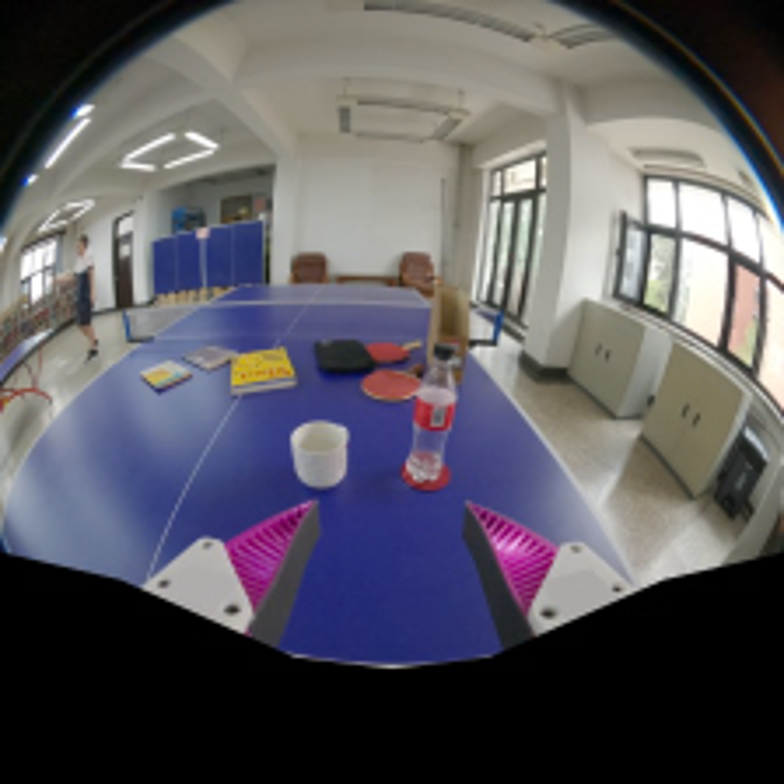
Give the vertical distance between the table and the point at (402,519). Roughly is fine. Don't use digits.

Zero centimetres.

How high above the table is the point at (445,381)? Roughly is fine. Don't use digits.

Twenty centimetres.

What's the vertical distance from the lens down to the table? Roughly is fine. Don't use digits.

Thirty-nine centimetres.

